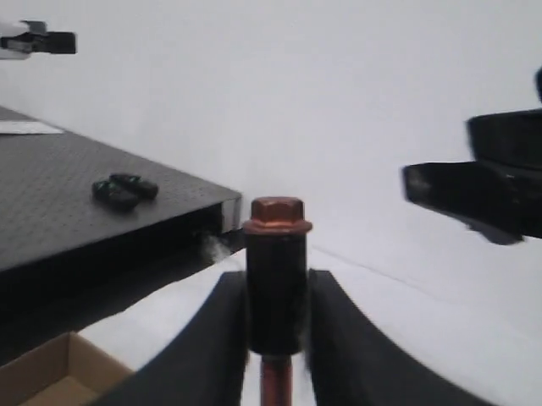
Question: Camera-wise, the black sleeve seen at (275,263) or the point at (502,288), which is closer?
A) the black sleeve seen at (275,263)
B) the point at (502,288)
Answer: A

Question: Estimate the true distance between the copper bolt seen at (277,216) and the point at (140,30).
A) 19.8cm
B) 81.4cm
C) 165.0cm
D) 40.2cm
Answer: B

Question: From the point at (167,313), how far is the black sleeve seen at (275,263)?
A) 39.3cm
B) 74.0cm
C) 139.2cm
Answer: A

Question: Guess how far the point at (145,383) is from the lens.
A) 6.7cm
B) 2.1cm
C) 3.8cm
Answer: A

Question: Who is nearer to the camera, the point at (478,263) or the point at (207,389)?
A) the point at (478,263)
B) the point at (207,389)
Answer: B

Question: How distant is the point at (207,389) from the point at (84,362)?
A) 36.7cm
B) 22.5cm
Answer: A

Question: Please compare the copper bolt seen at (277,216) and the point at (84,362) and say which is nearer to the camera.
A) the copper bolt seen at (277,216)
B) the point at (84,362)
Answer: A

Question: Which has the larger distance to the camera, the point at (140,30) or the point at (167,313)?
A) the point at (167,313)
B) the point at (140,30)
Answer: B

